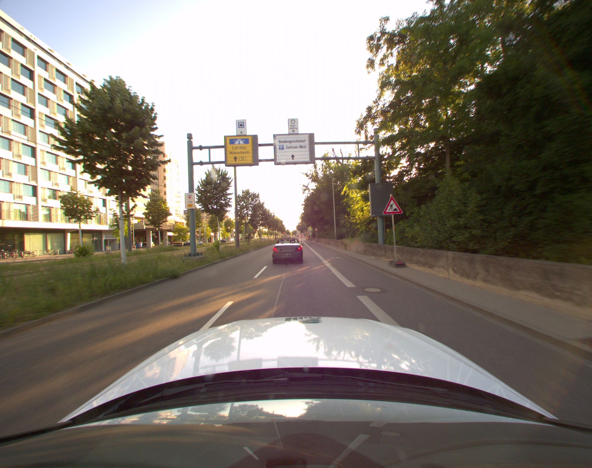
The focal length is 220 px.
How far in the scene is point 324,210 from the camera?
3826cm

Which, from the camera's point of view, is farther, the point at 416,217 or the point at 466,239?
the point at 416,217

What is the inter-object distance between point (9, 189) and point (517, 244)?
51054 mm

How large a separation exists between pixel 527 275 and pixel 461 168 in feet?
14.8

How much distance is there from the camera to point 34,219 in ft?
105

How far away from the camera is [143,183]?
24.8 feet

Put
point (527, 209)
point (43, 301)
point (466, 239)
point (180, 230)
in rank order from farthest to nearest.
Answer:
point (180, 230), point (466, 239), point (527, 209), point (43, 301)

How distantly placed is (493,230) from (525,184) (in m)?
1.66

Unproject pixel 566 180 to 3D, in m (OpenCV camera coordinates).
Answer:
(6.08, -1.17, 5.06)

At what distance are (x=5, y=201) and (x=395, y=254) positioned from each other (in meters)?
47.1

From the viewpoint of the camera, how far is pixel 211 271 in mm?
9813

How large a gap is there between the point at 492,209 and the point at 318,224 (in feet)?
141

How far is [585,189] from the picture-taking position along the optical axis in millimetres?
4858

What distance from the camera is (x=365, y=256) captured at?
13.8 metres

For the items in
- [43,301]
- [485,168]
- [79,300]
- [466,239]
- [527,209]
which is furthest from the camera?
[466,239]

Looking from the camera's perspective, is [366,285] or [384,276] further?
[384,276]

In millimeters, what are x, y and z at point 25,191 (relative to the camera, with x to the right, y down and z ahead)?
(-38532, -5655, 31014)

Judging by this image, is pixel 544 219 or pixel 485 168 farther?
pixel 485 168

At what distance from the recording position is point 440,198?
770 cm

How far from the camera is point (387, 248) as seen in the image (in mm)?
10796

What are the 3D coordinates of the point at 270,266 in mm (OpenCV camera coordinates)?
(-1458, 1652, 10964)

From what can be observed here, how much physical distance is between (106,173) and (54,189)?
42.4 meters

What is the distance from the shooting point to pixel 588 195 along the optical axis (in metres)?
4.44
